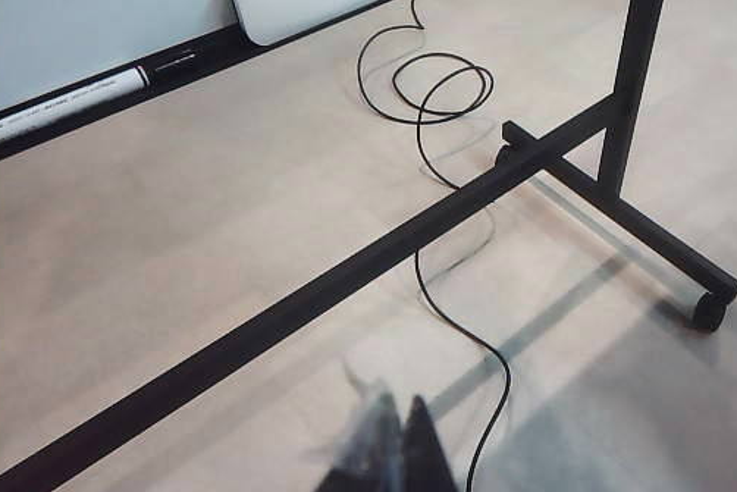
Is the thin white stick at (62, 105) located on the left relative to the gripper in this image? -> Yes.
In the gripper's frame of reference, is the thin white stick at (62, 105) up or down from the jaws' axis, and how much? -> 11.0 cm down.
